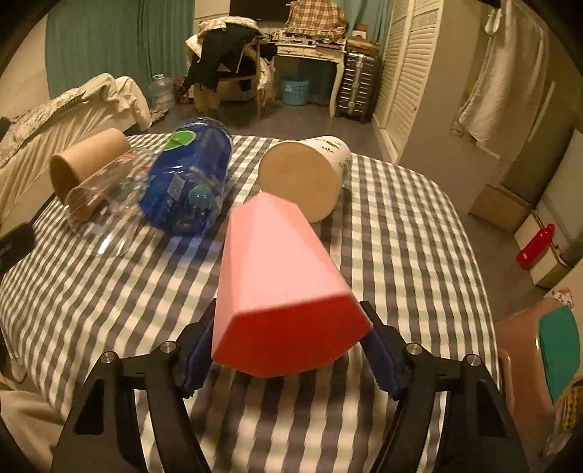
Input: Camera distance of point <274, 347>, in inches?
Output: roughly 3.1in
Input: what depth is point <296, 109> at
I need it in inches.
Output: roughly 78.5in
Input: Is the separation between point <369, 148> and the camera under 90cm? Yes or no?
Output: no
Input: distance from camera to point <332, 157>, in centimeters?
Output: roughly 16.4cm
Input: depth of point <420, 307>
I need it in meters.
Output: roughly 0.153m
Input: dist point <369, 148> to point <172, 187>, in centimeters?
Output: roughly 170.4cm
